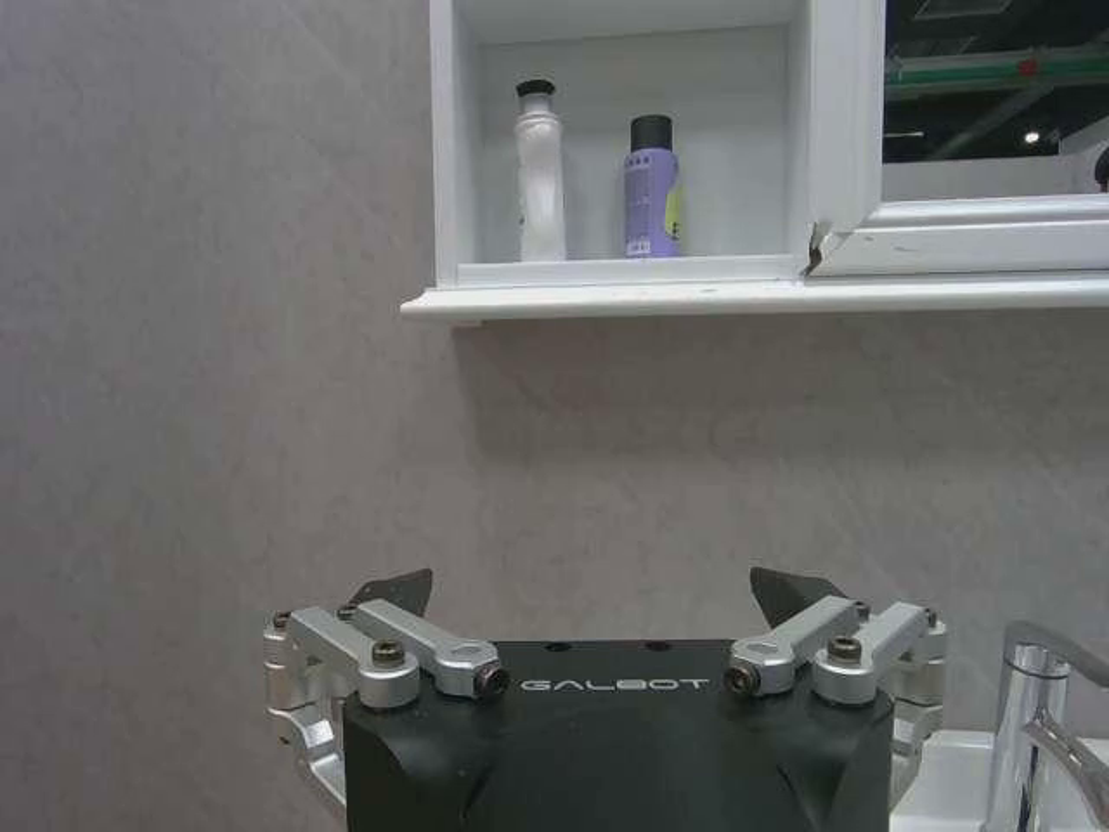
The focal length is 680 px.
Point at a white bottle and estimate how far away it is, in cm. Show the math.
Position in the image: (538, 125)
Edges: (518, 171), (561, 170)
Apparent size = √((561 − 518)² + (171 − 170)²) = 43 px
Physical size ≈ 3.5 cm
Depth = focal length × physical size ÷ apparent size = 680 × 3.5 ÷ 43 = 55.3 cm
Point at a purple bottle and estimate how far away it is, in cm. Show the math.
Position in the image: (652, 198)
Edges: (626, 186), (676, 186)
Apparent size = 676 − 626 = 50 px
Physical size ≈ 4.1 cm
Depth = focal length × physical size ÷ apparent size = 680 × 4.1 ÷ 50 = 55.8 cm
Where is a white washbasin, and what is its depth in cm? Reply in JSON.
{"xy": [945, 801], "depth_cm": 58.1}
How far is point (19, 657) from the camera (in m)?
0.740
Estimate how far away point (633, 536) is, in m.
0.631
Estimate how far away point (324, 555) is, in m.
0.677
